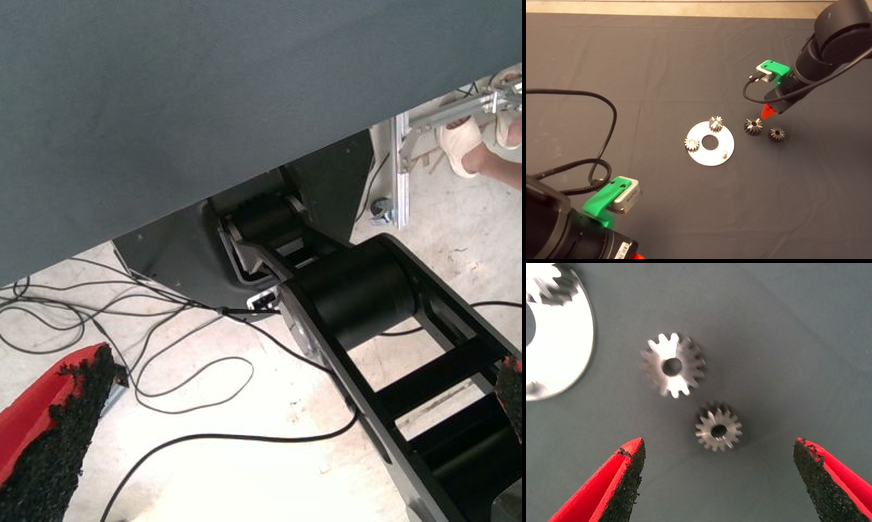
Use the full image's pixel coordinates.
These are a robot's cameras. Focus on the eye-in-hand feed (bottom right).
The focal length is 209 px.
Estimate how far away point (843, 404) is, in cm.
20.4
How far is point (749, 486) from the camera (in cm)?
23.3
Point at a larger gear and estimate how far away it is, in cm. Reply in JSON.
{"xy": [672, 366], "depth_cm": 16.7}
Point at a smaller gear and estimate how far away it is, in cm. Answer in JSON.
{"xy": [718, 429], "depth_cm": 19.3}
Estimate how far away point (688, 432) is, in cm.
20.9
